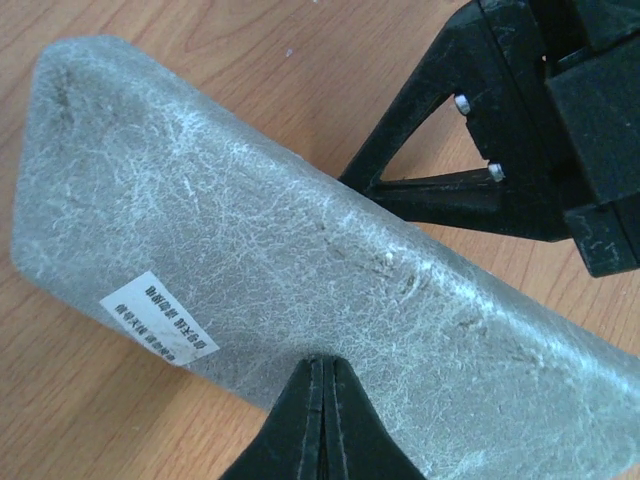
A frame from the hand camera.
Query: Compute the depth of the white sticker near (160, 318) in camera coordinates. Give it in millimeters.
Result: About 98 millimeters
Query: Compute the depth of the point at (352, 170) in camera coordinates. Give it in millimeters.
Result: About 142 millimeters
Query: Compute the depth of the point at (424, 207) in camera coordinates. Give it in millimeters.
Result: About 131 millimeters
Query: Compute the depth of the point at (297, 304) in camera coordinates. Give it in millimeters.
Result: About 90 millimeters
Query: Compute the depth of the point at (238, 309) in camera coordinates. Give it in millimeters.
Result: About 93 millimeters
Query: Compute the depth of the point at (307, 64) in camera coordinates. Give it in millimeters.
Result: About 176 millimeters
